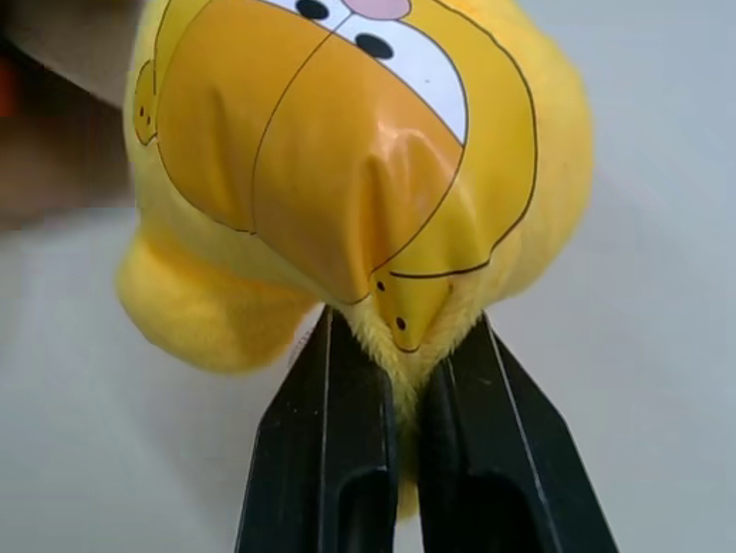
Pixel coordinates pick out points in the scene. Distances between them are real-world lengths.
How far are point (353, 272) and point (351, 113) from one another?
0.019 metres

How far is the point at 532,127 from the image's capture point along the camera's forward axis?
79 mm

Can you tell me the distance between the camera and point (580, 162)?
0.087 metres

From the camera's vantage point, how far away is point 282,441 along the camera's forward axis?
0.064 metres

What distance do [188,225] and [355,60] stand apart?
0.038m

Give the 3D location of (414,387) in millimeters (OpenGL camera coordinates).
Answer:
(6, -14, -72)

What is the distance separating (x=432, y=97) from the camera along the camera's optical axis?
72mm

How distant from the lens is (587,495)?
0.201ft

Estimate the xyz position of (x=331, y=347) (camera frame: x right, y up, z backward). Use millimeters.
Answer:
(-5, -9, -73)

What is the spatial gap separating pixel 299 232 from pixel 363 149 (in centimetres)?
1.3

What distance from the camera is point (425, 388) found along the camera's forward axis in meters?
0.072

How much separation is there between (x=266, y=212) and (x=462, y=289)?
0.090 feet

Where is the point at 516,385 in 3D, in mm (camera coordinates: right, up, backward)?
(18, -13, -69)

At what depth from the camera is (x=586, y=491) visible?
2.42 inches

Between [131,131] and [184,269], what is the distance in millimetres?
26

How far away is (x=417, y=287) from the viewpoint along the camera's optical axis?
70mm

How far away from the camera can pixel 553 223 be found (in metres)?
0.082
